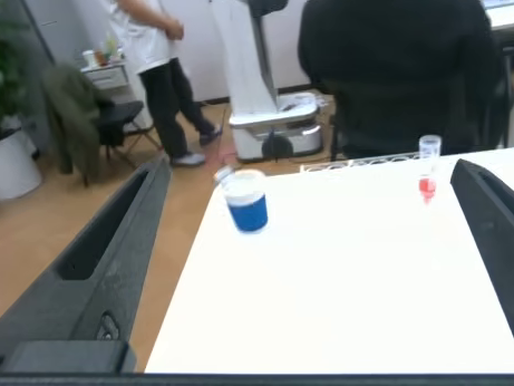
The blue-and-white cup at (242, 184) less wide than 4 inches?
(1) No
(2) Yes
2

